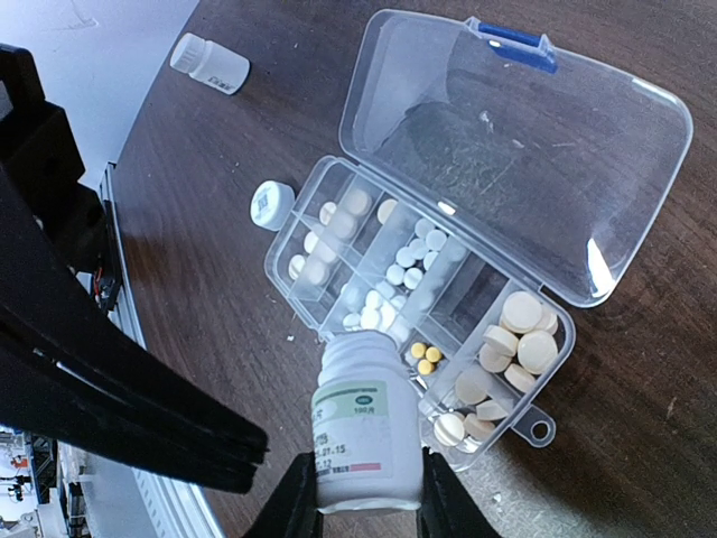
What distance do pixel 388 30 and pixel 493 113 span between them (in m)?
0.086

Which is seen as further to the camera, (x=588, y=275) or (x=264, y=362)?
(x=264, y=362)

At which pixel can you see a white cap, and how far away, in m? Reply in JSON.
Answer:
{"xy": [273, 206], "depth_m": 0.194}

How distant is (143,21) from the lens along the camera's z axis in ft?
1.423

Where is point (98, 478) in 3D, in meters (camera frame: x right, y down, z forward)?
(-0.399, 0.317, 0.411)

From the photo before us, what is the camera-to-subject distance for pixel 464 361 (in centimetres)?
12.4

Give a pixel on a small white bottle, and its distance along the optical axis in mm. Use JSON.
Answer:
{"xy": [361, 419], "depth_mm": 82}

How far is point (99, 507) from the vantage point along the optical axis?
1.351ft

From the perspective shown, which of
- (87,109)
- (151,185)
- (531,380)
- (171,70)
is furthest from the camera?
(87,109)

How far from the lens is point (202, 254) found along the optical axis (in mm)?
258

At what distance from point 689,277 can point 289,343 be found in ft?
0.570

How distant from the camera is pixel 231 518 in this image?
0.657 ft

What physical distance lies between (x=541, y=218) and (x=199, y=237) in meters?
0.234

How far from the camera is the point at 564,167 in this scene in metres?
0.117

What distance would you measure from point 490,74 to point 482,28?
0.036 m

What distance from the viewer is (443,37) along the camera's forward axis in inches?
6.17

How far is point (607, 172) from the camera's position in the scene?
0.107 m

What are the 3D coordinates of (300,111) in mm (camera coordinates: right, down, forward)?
(-38, -92, 213)

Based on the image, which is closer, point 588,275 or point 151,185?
point 588,275
